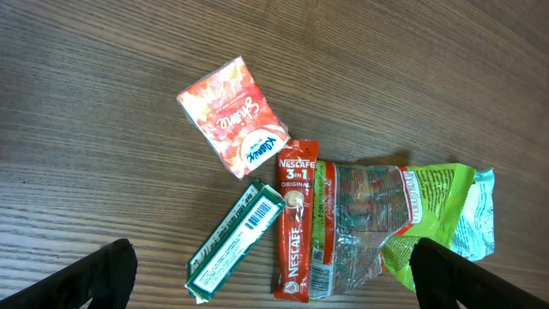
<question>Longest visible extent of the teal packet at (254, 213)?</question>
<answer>3.9 in.</answer>
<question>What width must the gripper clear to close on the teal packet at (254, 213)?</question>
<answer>1.2 in.</answer>
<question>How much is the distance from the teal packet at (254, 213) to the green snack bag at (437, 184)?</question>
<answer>6.9 in.</answer>
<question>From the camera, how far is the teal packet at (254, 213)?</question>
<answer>8.2 in.</answer>
